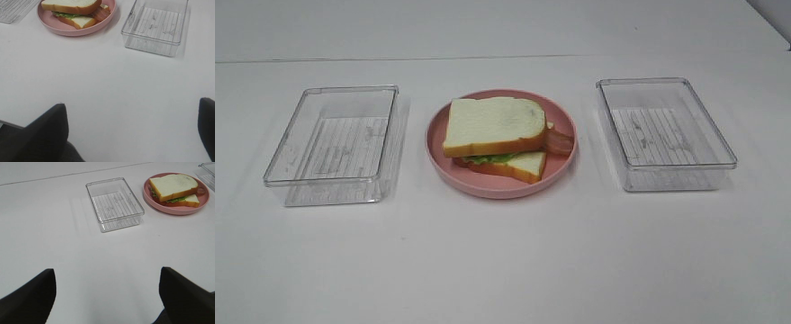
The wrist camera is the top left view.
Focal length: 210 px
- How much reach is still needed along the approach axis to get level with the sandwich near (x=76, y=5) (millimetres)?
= 417
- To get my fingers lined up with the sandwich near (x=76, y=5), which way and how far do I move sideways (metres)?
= left: 0.119
